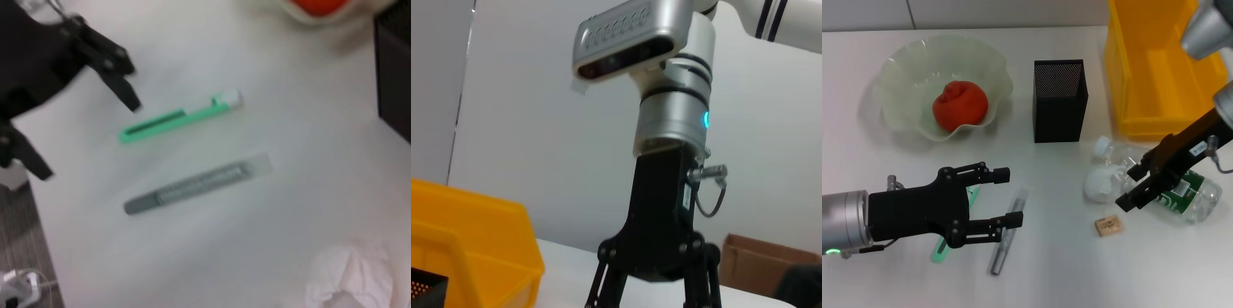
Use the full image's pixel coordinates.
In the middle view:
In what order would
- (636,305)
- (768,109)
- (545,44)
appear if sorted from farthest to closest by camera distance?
(768,109) → (545,44) → (636,305)

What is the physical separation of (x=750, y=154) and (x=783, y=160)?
142 mm

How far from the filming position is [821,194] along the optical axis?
7.557ft

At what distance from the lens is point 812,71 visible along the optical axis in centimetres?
223.1

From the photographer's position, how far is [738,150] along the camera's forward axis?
228.4cm

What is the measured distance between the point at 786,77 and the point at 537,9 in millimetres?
1639

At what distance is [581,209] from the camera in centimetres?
88.0

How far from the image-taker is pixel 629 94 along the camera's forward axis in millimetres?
864

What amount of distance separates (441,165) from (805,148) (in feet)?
5.960

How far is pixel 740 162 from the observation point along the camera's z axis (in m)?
2.294

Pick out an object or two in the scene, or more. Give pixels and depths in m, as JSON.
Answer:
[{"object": "cardboard box", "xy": [759, 264], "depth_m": 2.231}]

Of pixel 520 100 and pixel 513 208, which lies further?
pixel 520 100

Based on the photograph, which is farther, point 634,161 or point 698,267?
point 634,161

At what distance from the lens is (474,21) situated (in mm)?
848

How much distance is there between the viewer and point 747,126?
2.268 m

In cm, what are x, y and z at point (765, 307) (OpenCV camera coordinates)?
(20.8, 21.4, 71.4)

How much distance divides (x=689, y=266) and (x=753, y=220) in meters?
2.083

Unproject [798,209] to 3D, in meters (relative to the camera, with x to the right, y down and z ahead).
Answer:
(0.820, 0.250, 2.320)
